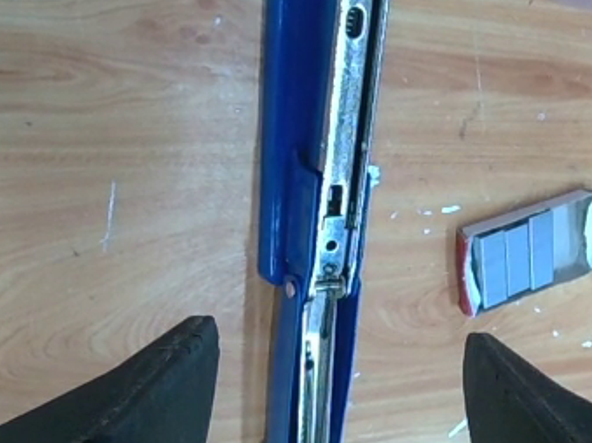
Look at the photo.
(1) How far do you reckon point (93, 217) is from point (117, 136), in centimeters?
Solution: 2.7 cm.
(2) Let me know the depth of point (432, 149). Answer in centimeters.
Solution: 26.2 cm.
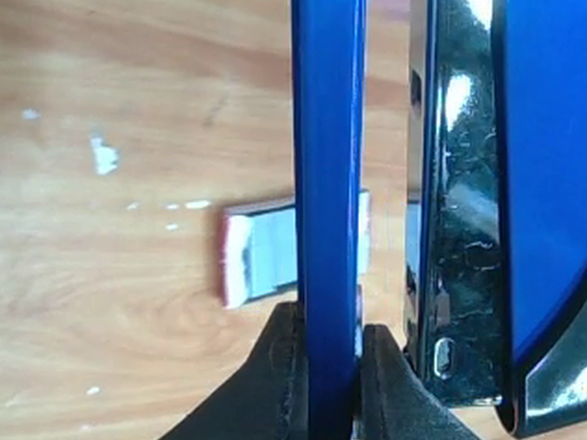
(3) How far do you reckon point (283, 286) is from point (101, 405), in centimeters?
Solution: 8.5 cm.
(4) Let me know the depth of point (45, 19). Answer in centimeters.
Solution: 23.1 cm.
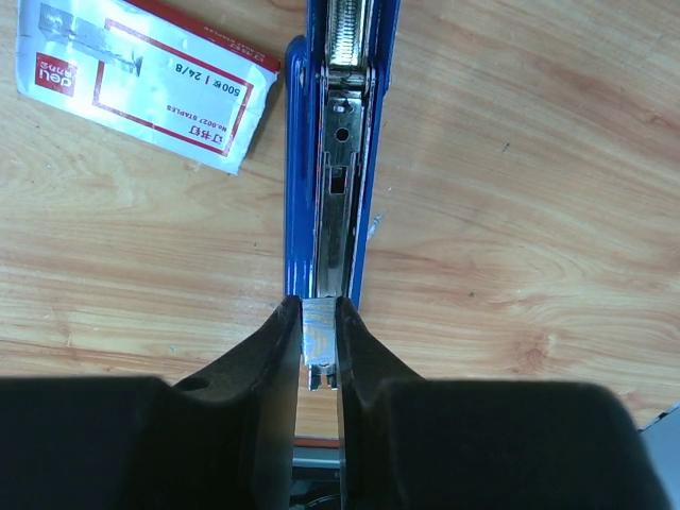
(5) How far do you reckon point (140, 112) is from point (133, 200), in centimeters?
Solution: 4.4 cm.
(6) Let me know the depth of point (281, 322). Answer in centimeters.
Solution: 11.4 cm.
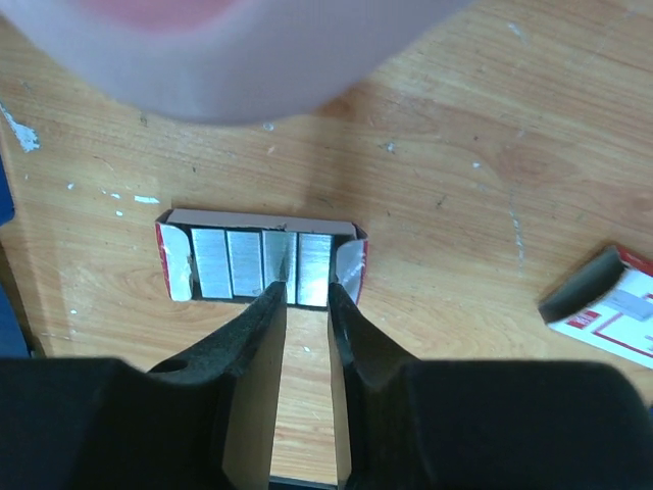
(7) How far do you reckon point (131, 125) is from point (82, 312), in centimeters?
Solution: 10.2 cm.
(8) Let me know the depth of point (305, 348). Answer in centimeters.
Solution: 19.3 cm.
